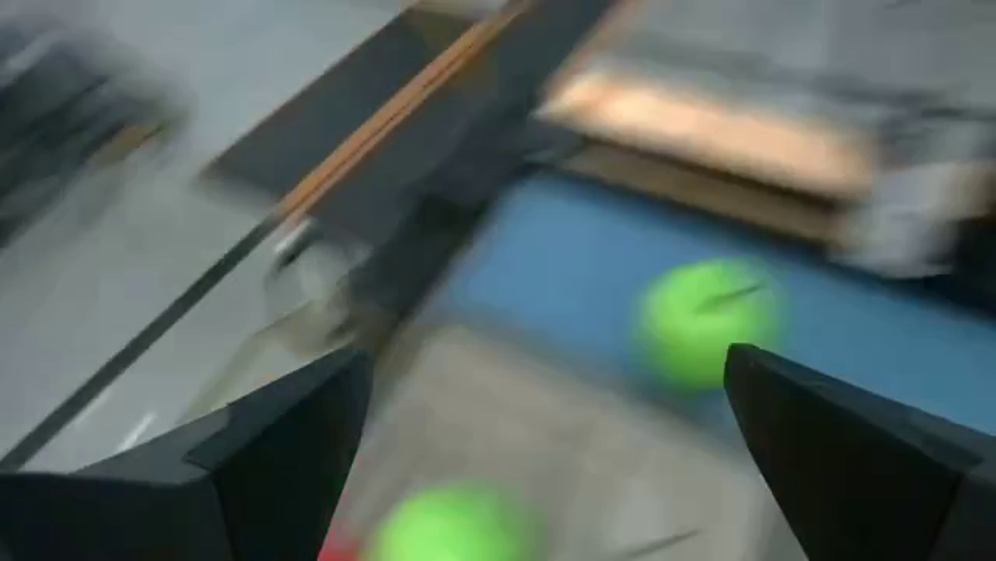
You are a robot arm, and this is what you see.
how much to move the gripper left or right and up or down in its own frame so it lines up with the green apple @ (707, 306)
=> Shift 112mm to the right and 59mm down.
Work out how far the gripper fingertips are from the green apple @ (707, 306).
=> Something like 223mm.
